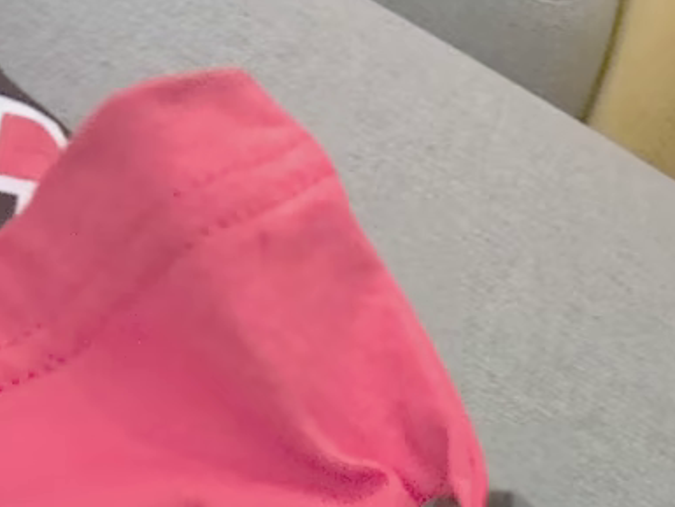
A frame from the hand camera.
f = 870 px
Is the pinched cloth located at column 128, row 451 nearer to the point the photo was taken from than the surface at column 595, row 144?
=> yep
Can you tell how much farther the camera is from the surface at column 591, row 51 than from the surface at column 11, row 0, in cm?
=> 27.9 cm
How far from the camera would you say the surface at column 191, row 493 is, in cm?
=> 10.0 cm
